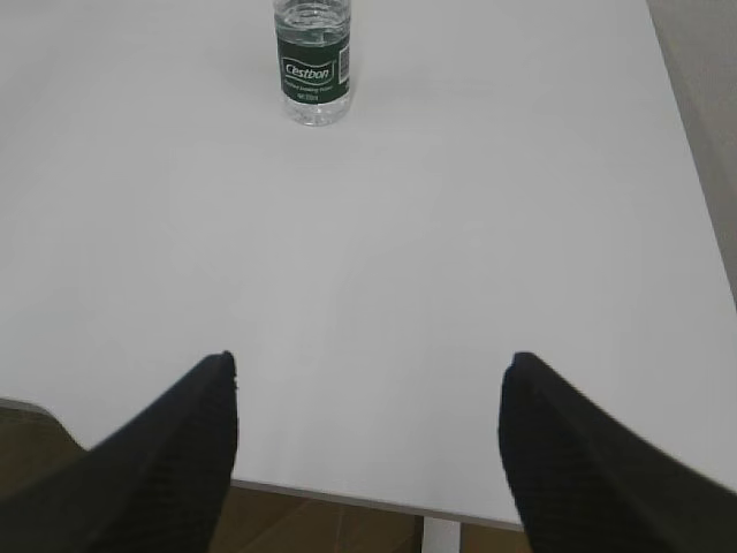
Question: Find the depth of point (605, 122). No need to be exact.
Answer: Around 52 centimetres.

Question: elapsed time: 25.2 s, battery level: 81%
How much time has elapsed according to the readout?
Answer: 25.2 s

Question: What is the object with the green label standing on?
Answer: A white tabletop

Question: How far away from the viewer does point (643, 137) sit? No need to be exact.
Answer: Around 51 centimetres.

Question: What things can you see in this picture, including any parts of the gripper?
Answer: A water bottle, a white table, two dark gripper fingers and some floor

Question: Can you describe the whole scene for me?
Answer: A mostly bare white table is seen from above, with a clear plastic bottle with a dark green label standing near the far side, its top cut off by the frame. Two dark gripper fingers reach in from the bottom corners. Brownish floor shows beyond the table's near edge.

